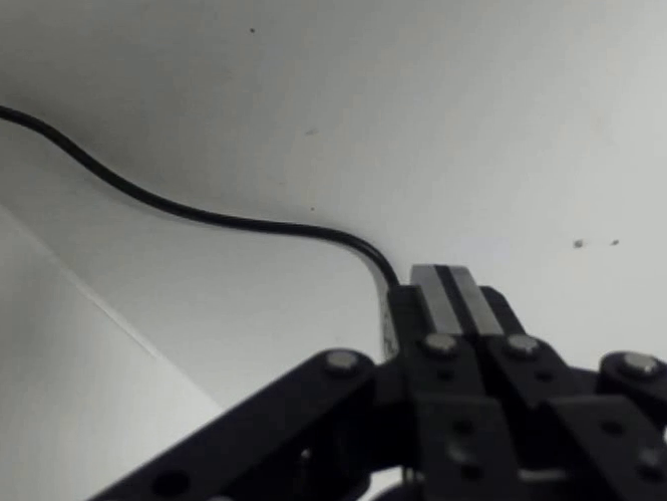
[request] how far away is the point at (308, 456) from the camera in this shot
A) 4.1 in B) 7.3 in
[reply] A
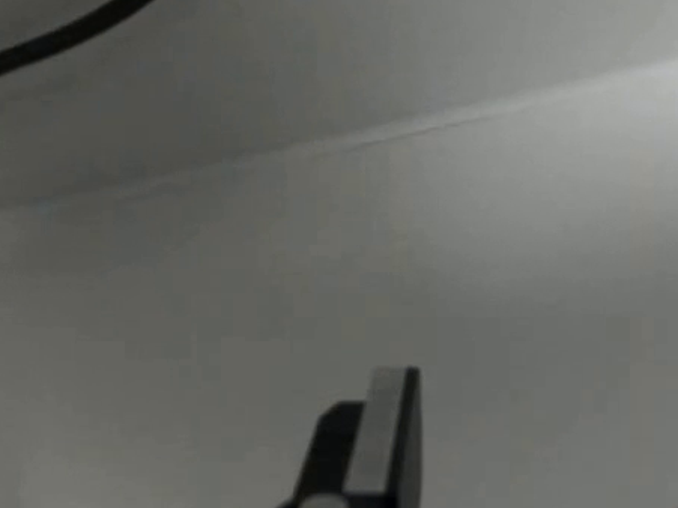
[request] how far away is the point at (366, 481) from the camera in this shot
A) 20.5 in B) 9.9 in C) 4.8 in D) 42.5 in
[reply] C
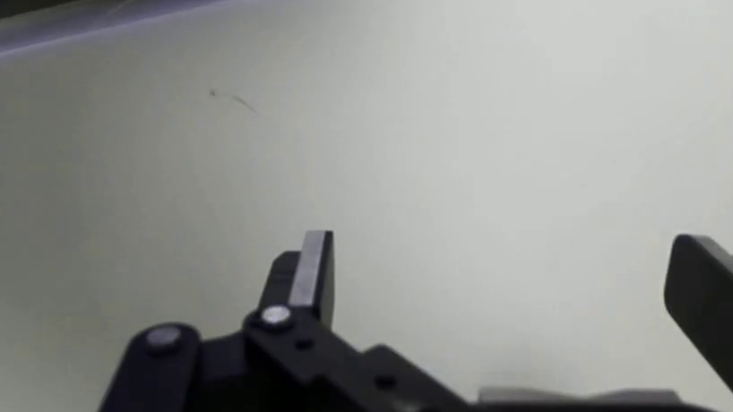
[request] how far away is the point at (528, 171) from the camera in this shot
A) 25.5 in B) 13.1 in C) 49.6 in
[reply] B
